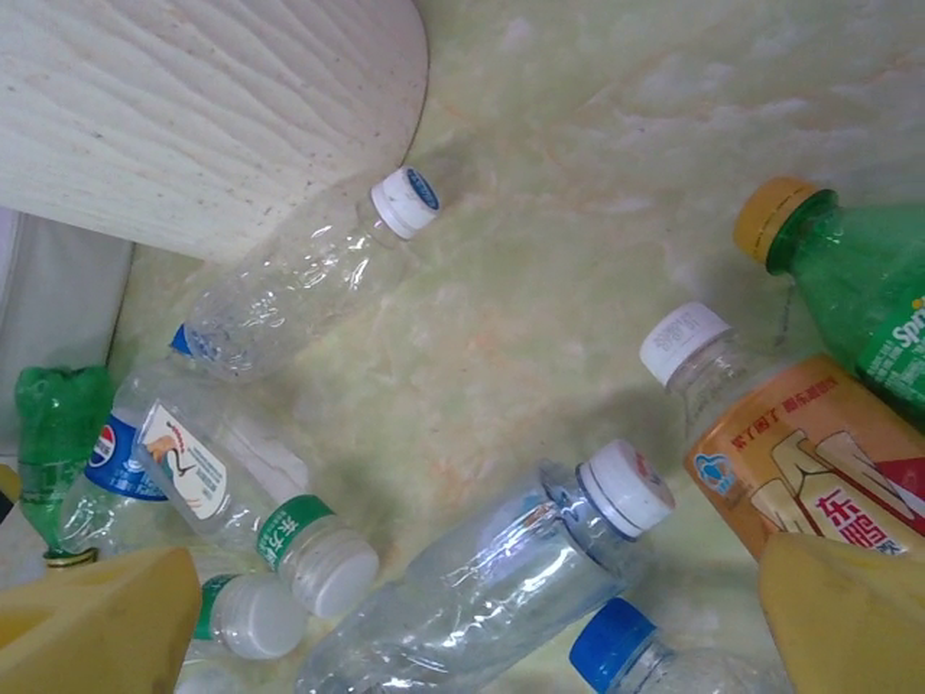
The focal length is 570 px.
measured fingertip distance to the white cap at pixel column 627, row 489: 11.1 centimeters
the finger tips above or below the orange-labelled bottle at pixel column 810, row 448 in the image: below
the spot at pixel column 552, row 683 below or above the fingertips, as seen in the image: below
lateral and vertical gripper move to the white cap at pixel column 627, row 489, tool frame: 5.3 centimeters right, 5.1 centimeters down
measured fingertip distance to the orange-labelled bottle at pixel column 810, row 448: 10.8 centimeters
